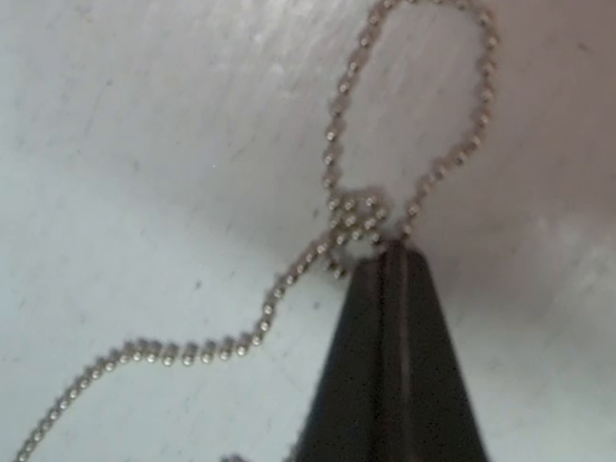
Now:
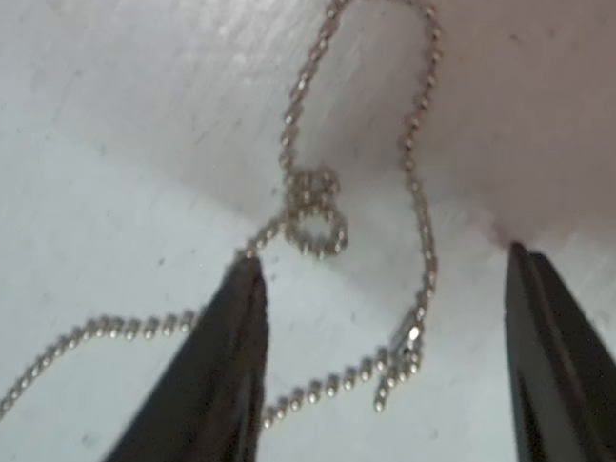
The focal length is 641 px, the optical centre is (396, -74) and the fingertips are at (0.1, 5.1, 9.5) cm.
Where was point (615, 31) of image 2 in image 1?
out of view
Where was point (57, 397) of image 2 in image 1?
[97, 420]
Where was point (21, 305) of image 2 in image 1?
[58, 324]
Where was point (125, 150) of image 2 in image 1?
[158, 166]
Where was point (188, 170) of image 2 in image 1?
[224, 188]
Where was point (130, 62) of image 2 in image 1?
[162, 72]
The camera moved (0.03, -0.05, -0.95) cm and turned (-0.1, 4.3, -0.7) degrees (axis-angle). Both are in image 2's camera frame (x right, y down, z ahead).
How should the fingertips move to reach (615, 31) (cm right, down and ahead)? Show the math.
Same point in image 1: out of view, so can't triangulate
Estimated depth ≈ 9.2 cm
Right of the camera = (x - centre x) × depth / focal length = (615 - 396) × 9.2 / 641 = 3.1 cm
Down from the camera = (y - centre y) × depth / focal length = (31 - (-74)) × 9.2 / 641 = 1.5 cm
Offset = (right, down, depth) - fingertips = (3.1, 1.5, 9.2) - (0.1, 5.1, 9.5) = (3.0, -3.6, -0.3) cm
Between the fingers? no
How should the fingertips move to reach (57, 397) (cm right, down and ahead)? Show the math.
Same point in image 1: (97, 420)
Lens distortion: small
Corrected for the turn = (97, 420) rotated by (0.1, -4.3, 0.7) degrees = (30, 434)
Parallax in y = 434 - 397 = 37 px
Pixels from centre = 434 - (-74) = 508 px
Depth = (focal length × move down - pixels from centre × move ahead) / parallax = (641 × (-0.05) - 508 × (-0.95)) / 37 = (-32.05 - (-482.6)) / 37 = 450.55 / 37 = 12.2 cm
Right of the camera ≈ -6.4 cm
Down from the camera ≈ 8.4 cm
Offset = (right, down, depth) - fingertips = (-6.4, 8.4, 12.2) - (0.1, 5.1, 9.5) = (-6.5, 3.3, 2.7) cm
Between the fingers? no
